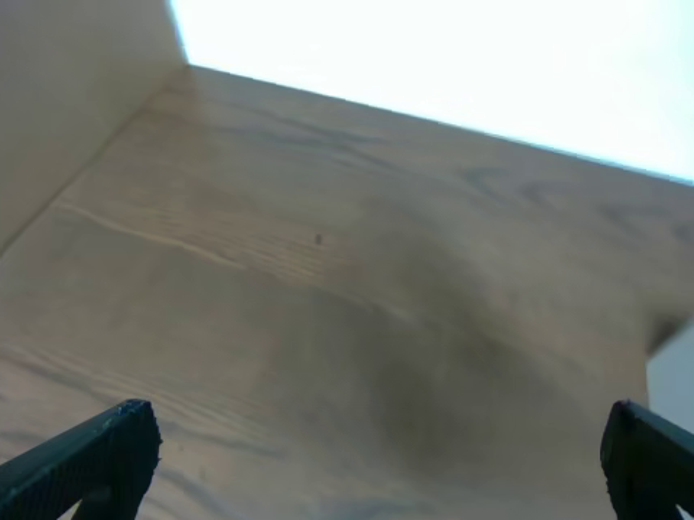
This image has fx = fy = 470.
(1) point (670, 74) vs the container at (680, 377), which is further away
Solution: Point (670, 74) is the farther one.
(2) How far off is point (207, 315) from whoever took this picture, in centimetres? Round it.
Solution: About 54 cm.
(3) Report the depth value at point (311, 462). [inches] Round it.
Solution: It's about 18 in away.
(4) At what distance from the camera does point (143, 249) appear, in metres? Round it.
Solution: Somewhere near 0.59 m.
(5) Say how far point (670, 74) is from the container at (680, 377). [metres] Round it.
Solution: Straight line: 0.37 m.
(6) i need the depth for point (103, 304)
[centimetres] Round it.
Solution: Estimated at 55 cm.
